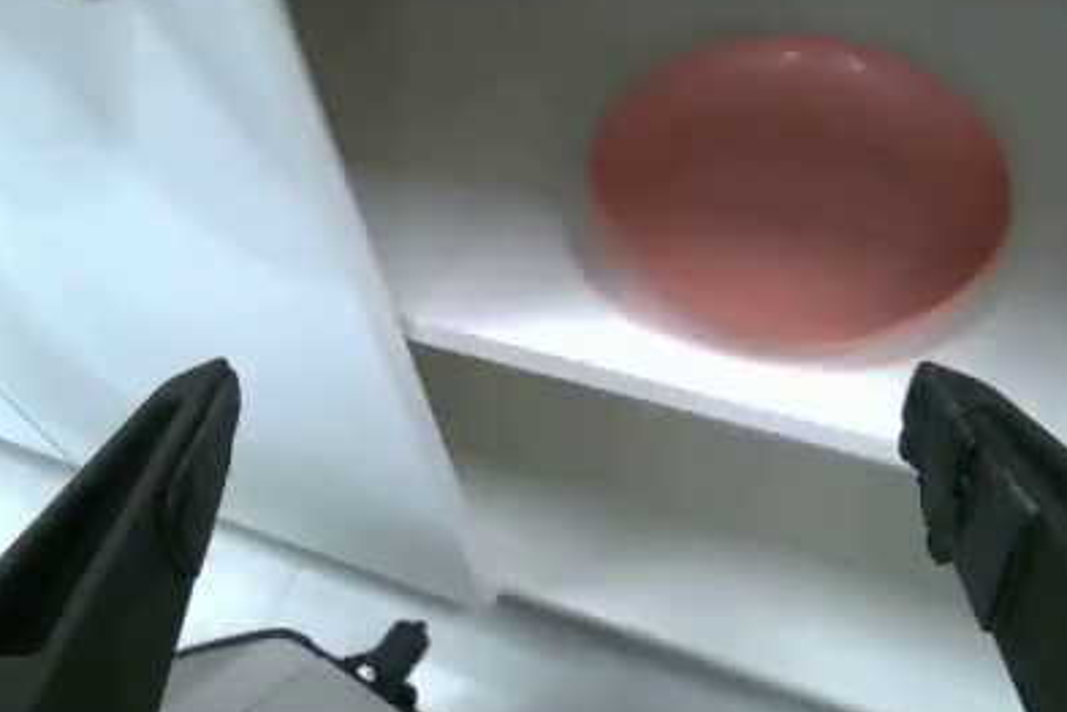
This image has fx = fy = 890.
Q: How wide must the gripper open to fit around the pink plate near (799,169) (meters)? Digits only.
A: 0.147
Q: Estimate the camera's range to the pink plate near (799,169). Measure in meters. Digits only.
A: 0.347
